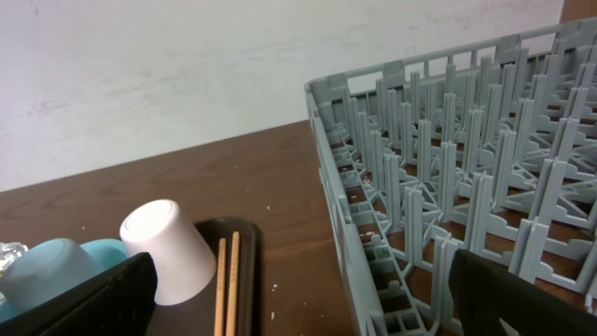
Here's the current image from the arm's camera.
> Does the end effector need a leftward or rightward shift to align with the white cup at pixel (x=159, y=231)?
left
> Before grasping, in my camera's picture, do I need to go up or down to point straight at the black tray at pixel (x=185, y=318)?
down
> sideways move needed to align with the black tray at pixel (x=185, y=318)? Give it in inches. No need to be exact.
left: 4 inches
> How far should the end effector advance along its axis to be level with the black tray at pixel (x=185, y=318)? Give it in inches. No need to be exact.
about 5 inches
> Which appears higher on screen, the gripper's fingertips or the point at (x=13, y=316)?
the gripper's fingertips
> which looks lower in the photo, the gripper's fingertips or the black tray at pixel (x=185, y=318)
the black tray at pixel (x=185, y=318)
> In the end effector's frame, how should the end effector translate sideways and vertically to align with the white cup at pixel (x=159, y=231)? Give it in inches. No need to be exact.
left: 5 inches, then down: 4 inches
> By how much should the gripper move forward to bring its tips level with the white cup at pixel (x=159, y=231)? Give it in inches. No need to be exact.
about 6 inches
